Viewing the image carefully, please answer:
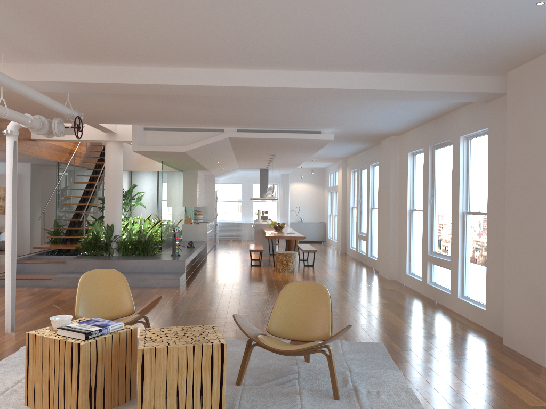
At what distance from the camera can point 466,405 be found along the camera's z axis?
11.0ft

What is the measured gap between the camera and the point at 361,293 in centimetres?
751

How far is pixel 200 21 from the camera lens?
3.58 metres

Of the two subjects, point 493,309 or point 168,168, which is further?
point 168,168

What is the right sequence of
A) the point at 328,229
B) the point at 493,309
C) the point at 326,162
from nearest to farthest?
the point at 493,309 < the point at 326,162 < the point at 328,229

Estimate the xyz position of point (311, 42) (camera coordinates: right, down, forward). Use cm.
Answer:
(33, -138, 403)

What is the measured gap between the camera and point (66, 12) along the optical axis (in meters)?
3.45

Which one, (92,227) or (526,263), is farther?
(92,227)

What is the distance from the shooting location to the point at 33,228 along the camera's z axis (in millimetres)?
12320

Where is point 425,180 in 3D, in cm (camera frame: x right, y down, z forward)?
(240, -38, 745)

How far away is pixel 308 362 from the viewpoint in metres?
4.21

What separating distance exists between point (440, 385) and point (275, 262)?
20.3 feet

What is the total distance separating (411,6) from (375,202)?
7.81 m

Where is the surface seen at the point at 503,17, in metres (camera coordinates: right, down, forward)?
(1.67, -1.36, 3.43)

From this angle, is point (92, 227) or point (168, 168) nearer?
point (92, 227)

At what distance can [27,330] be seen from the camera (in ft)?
16.8

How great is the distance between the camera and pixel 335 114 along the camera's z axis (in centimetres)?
676

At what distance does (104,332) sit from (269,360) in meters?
1.63

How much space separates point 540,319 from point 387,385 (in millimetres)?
1644

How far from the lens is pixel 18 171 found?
12.1 metres

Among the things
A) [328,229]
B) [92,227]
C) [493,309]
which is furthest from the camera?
[328,229]

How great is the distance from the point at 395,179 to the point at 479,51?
481 centimetres

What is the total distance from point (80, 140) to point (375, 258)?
6.62 metres
